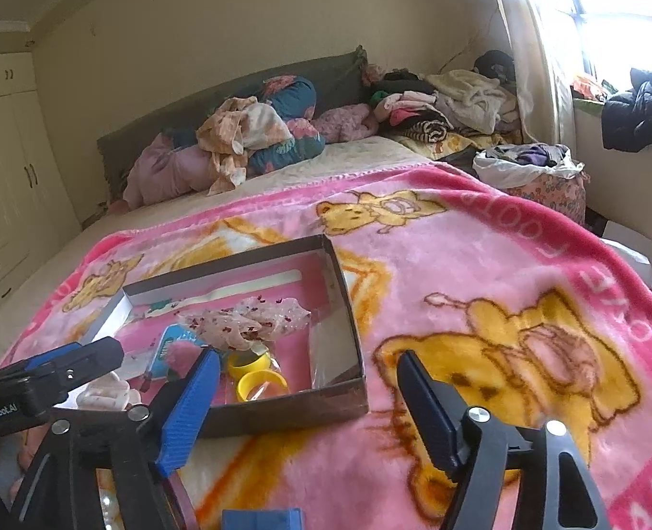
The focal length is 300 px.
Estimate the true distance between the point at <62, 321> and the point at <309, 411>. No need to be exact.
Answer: 527 mm.
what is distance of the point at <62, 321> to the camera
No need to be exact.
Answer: 376 mm.
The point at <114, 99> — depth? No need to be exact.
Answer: 1699 mm.
